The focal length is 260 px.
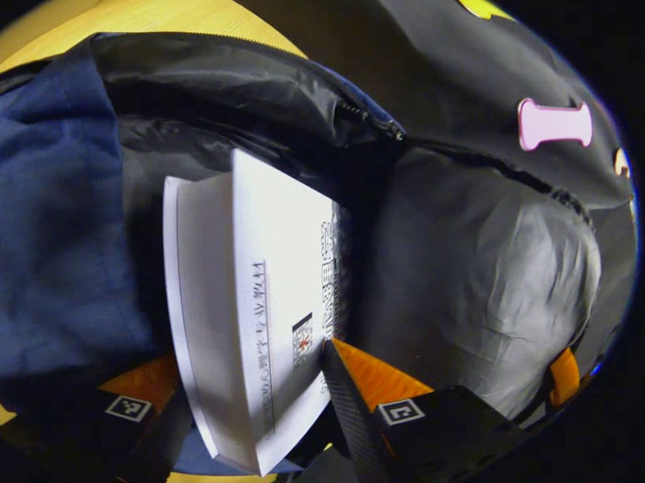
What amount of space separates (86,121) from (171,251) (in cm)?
7.6

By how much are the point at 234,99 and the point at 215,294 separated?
10.7 cm

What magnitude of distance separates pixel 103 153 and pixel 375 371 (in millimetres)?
167

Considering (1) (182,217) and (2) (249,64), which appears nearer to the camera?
(1) (182,217)

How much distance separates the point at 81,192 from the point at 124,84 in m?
0.058

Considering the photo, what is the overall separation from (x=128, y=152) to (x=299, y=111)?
0.317 ft

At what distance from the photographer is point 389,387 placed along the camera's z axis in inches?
3.33

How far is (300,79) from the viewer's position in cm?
10.8

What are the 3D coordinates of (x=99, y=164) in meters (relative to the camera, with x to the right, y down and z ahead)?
(-0.091, -0.039, 0.068)

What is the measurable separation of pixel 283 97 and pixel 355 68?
1.112ft

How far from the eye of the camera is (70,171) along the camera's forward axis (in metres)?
0.054

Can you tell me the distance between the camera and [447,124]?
1.345 ft

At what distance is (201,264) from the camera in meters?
0.065

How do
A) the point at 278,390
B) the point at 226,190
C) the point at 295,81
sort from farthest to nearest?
the point at 295,81
the point at 278,390
the point at 226,190

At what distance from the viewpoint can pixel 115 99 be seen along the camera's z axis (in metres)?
0.064

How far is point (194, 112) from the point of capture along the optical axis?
0.099 meters

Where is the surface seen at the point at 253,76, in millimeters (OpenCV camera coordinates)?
(-28, -92, 92)

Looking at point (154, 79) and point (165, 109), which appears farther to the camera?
point (165, 109)

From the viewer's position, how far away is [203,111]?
101 millimetres

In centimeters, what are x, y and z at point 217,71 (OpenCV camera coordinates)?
(-4.2, -8.9, 8.0)

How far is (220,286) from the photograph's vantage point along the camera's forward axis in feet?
0.208

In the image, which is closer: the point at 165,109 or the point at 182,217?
the point at 182,217

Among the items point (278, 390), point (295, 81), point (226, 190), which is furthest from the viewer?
point (295, 81)
